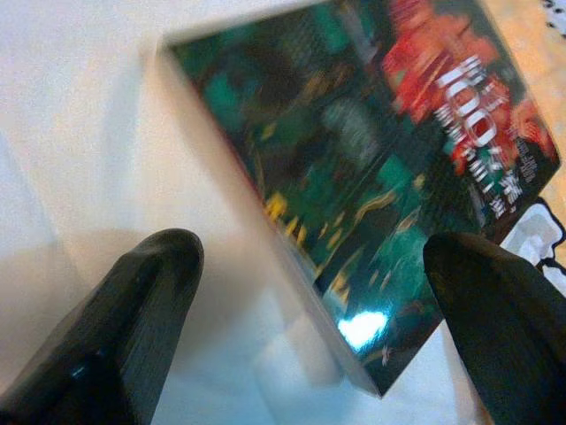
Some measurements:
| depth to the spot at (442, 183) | 15.9 centimeters |
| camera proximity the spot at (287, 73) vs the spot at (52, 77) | The spot at (52, 77) |
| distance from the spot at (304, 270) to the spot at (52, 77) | 9.5 centimeters |
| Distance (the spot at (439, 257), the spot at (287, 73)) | 8.1 centimeters |
